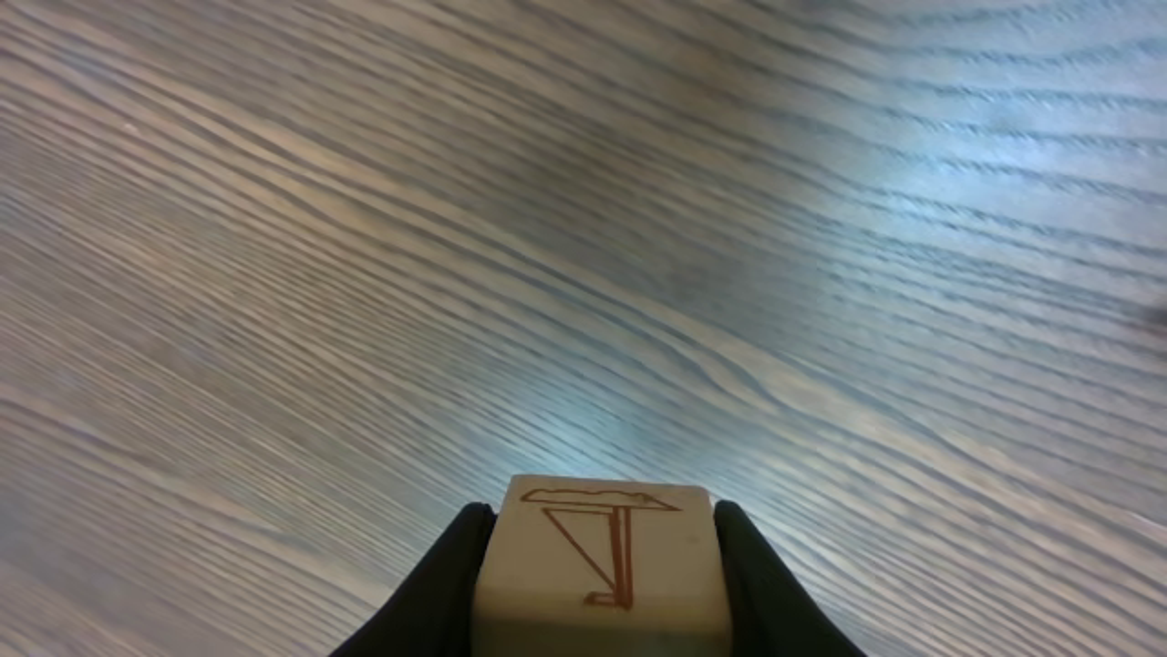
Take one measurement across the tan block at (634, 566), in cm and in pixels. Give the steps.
Actual size ≈ 3.1 cm
Edges: (484, 566), (721, 566)
Size in pixels = 721 − 484 = 237 px
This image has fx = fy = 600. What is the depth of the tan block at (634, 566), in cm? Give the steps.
Depth = focal length × actual size / size in pixels = 600 × 3.1 / 237 = 7.8 cm
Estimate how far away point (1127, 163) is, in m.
0.137
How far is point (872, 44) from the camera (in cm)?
14.2
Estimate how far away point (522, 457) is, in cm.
20.5
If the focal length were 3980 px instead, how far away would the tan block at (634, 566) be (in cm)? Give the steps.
Depth = focal length × actual size / size in pixels = 3980 × 3.1 / 237 = 52.1 cm
